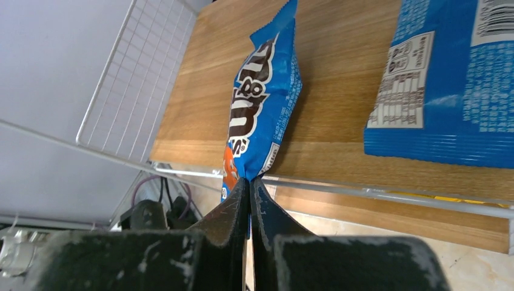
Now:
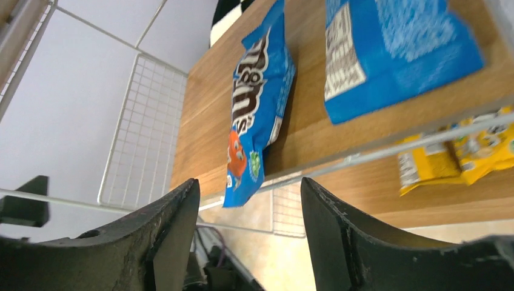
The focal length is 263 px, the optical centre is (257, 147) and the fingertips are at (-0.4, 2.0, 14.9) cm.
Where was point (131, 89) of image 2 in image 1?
[132, 16]
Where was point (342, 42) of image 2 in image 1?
[411, 75]
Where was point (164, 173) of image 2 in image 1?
[153, 121]
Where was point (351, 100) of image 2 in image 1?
[397, 140]
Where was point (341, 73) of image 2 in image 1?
[397, 109]
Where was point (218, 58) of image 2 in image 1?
[241, 10]
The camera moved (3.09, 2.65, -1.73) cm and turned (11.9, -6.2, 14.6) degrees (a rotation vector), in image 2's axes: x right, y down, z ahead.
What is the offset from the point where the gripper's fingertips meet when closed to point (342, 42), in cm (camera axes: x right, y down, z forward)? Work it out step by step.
Match in image 1: (411, 75)
Lens distortion: small
Without the rotation = (411, 75) rotated by (-11.9, 6.2, -14.6) degrees = (425, 88)
Shift in x = 425 - 342 = 83 px
Pixels from centre = 425 - 257 = 168 px
Depth = (focal length · move right - pixels from centre · move ahead) / shift = (263 · 3.09 - 168 · (-1.73)) / 83 = (812.67 - (-290.64)) / 83 = 1103.31 / 83 = 13.3 cm
Right of the camera = (x - centre x) · depth / focal length = (342 - 257) · 13.3 / 263 = 4.3 cm
Down from the camera = (y - centre y) · depth / focal length = (42 - 147) · 13.3 / 263 = -5.3 cm
From the fingertips = (right, down, depth) - fingertips = (4.3, -5.3, 13.3) - (-0.4, 2.0, 14.9) = (4.7, -7.3, -1.6) cm
Is that point where the fingertips would close? no
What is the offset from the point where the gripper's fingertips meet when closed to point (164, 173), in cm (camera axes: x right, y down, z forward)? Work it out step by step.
Match in image 1: (153, 121)
Lens distortion: small
Without the rotation = (153, 121) rotated by (-11.9, 6.2, -14.6) degrees = (187, 198)
Shift in y = 198 - 173 = 25 px
Pixels from centre = 198 - 147 = 51 px
Depth = (focal length · move down - pixels from centre · move ahead) / shift = (263 · 2.65 - 51 · (-1.73)) / 25 = (696.95 - (-88.23)) / 25 = 785.18 / 25 = 31.4 cm
Right of the camera = (x - centre x) · depth / focal length = (164 - 257) · 31.4 / 263 = -11.1 cm
Down from the camera = (y - centre y) · depth / focal length = (173 - 147) · 31.4 / 263 = 3.1 cm
From the fingertips = (right, down, depth) - fingertips = (-11.1, 3.1, 31.4) - (-0.4, 2.0, 14.9) = (-10.7, 1.1, 16.5) cm
Is that point where the fingertips would close? no
